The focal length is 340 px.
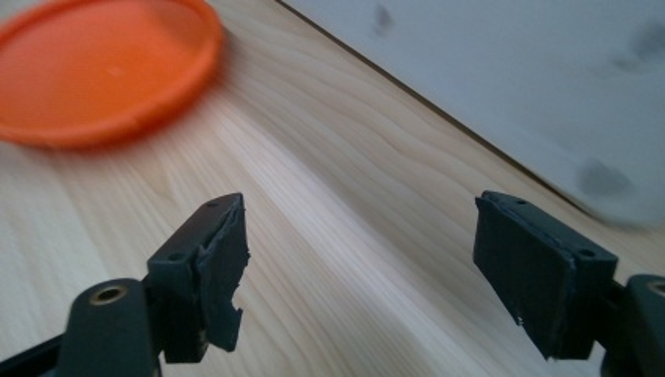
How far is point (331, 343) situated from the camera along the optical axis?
0.444ft

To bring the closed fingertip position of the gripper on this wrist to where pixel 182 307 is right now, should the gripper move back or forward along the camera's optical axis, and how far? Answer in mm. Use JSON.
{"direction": "back", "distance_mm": 48}

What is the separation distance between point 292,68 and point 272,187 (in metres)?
0.091

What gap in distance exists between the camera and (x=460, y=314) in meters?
0.139

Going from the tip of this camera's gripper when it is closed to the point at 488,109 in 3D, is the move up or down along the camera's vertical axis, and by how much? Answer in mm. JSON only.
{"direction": "up", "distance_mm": 44}

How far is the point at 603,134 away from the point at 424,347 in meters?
0.108

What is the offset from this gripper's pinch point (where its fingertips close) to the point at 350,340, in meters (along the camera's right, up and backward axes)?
(-0.001, -0.054, -0.023)

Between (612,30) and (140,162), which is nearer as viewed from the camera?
(612,30)

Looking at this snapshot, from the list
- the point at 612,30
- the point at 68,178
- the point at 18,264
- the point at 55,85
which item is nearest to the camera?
the point at 612,30

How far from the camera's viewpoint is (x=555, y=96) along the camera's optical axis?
13.4cm

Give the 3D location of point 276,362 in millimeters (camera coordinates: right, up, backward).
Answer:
(-21, -68, -132)

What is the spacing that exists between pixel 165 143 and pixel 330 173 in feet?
0.311

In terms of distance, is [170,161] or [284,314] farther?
[170,161]

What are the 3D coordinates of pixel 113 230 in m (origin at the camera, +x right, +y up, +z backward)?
(-0.105, -0.020, -0.163)

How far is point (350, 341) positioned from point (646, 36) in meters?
0.143

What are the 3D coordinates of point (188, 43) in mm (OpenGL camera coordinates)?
(-97, 98, -230)

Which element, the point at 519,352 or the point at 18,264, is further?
the point at 18,264

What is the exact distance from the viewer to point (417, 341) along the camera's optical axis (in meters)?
0.135

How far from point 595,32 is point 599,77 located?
0.053ft

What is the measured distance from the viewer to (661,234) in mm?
154

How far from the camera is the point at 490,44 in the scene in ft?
0.470

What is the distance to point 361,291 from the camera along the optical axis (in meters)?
0.145

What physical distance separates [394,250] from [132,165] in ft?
0.473

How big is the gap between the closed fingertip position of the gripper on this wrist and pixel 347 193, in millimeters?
58

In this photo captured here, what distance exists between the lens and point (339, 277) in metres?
0.149

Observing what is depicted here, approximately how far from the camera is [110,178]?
179 mm

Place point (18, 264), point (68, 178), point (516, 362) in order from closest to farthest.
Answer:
point (516, 362)
point (18, 264)
point (68, 178)
